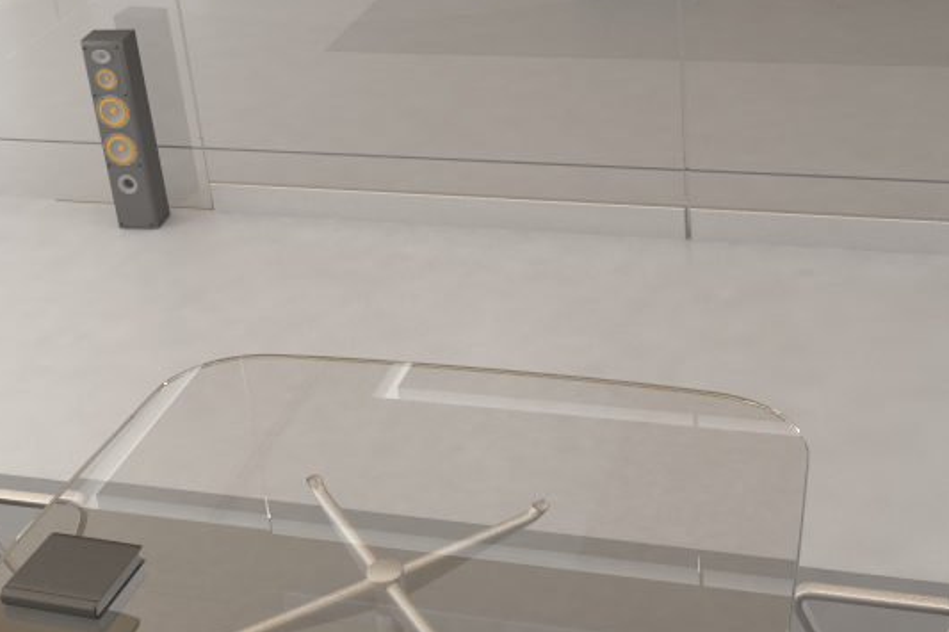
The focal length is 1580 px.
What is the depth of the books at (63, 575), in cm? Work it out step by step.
Endpoints: (1, 599), (139, 547)
Real span ≈ 25.1 cm
Span in pixels = √((139 - 1)² + (599 - 547)²) = 147 px
Depth = focal length × real span / span in pixels = 1580 × 25.1 / 147 = 269.8 cm
